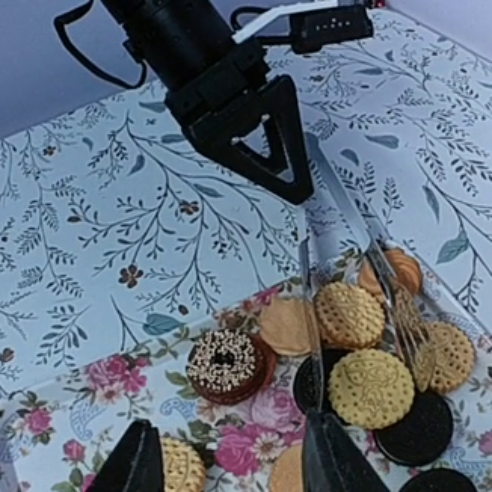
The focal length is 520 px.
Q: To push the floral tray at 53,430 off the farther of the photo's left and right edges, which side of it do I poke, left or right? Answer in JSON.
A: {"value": "left"}
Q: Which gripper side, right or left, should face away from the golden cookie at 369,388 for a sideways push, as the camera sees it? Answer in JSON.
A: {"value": "left"}
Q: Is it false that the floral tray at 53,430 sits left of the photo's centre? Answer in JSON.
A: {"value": "no"}
